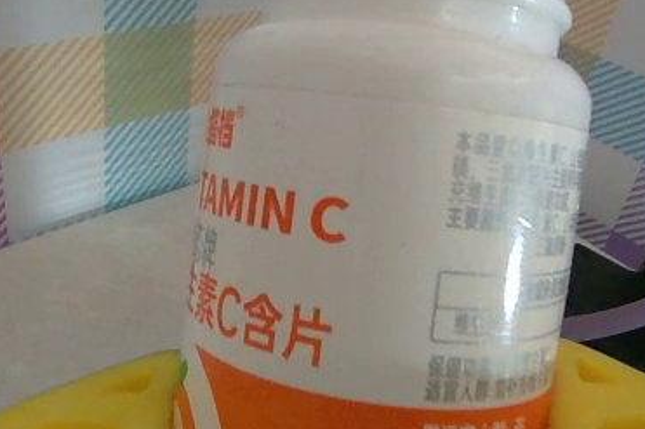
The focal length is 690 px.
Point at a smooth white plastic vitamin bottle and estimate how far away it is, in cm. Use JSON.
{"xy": [397, 132], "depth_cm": 6.4}
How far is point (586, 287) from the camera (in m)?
0.27
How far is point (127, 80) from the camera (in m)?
0.59
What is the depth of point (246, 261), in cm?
6.8
